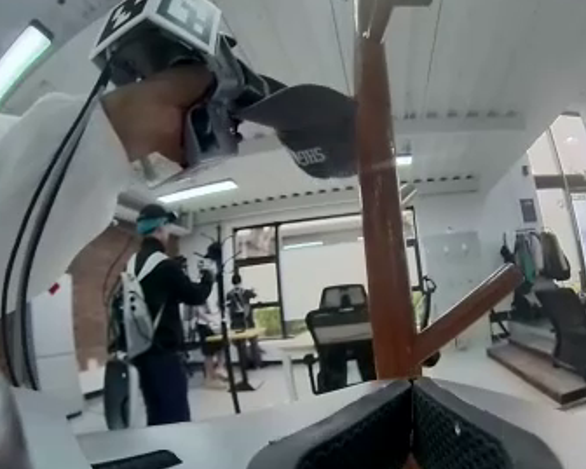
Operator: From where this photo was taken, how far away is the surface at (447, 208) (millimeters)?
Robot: 3608 millimeters
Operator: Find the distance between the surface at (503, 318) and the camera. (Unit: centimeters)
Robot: 290.0 centimeters
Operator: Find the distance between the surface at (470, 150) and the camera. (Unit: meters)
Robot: 2.802 meters
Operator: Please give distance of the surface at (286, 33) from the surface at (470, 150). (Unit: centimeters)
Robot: 258.2 centimeters
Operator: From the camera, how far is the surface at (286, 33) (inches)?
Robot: 66.9 inches
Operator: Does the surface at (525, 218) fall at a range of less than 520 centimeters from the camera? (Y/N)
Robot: Y
